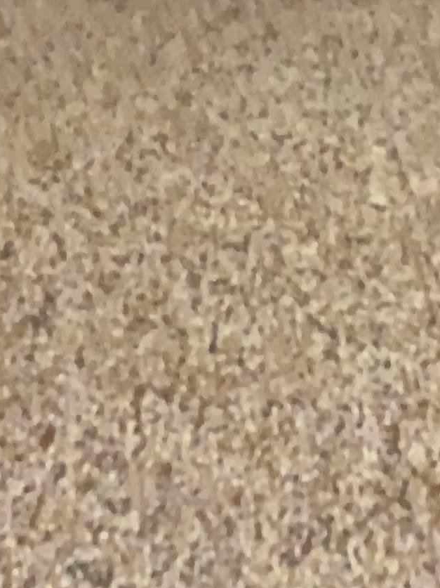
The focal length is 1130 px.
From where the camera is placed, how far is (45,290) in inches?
109

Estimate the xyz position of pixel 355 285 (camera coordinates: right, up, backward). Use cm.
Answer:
(32, 2, -269)

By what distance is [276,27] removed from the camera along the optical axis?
3.73 metres

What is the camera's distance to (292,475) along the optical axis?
228cm

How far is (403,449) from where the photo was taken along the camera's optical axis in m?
2.30

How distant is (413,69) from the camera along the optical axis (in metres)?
3.44

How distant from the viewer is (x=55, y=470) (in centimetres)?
234

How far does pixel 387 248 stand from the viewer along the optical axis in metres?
2.79

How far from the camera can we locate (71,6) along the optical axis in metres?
3.96

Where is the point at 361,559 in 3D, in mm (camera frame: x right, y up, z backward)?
(259, -481, -2113)

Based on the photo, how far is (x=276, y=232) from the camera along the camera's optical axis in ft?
9.42

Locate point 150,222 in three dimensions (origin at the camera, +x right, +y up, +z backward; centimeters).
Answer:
(-18, 18, -294)
